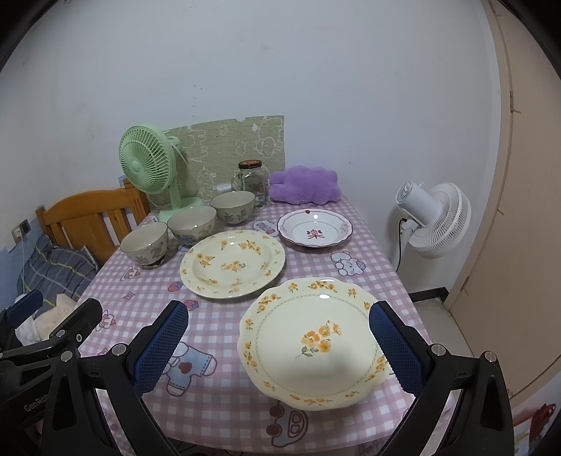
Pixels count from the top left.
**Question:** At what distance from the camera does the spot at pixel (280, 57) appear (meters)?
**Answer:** 0.533 m.

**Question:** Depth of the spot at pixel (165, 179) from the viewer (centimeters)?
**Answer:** 52.5 cm.

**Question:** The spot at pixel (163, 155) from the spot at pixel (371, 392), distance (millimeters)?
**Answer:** 637 mm.

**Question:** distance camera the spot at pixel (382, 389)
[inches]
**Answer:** 7.7 in.

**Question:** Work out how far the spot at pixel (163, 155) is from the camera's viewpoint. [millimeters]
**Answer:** 480 mm.

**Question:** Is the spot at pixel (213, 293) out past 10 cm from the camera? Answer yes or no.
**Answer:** Yes.

